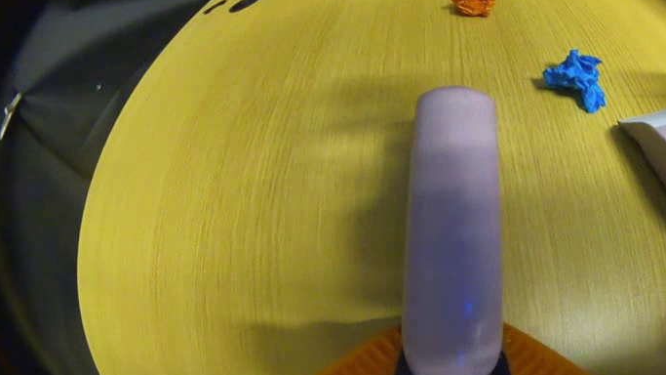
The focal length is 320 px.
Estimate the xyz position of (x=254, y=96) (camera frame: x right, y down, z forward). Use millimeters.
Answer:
(-63, -75, 224)

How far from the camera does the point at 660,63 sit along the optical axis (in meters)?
0.119

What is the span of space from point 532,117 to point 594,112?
42 millimetres

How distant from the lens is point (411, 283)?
0.333ft

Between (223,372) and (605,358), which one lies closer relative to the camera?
(605,358)

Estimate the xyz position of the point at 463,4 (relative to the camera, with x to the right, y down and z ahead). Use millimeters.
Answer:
(86, -166, 191)

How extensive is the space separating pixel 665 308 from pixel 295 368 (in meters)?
0.190

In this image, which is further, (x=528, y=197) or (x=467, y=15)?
(x=467, y=15)

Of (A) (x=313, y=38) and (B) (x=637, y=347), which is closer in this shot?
(B) (x=637, y=347)

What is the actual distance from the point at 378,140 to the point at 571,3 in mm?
234

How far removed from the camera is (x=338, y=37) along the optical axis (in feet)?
0.736

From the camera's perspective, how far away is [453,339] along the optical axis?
8.6 centimetres

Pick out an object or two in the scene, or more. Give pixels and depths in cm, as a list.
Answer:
- orange crumpled paper (473, 2): 18.8 cm
- small lilac broom (454, 226): 10.1 cm
- blue crumpled paper (578, 79): 12.8 cm
- yellow desktop (234, 226): 18.0 cm

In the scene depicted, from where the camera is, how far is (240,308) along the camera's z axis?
158 millimetres

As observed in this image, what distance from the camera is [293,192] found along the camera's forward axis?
0.173 m

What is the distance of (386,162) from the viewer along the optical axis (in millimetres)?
161

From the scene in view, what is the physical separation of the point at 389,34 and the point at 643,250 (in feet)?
0.760

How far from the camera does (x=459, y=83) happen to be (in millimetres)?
168
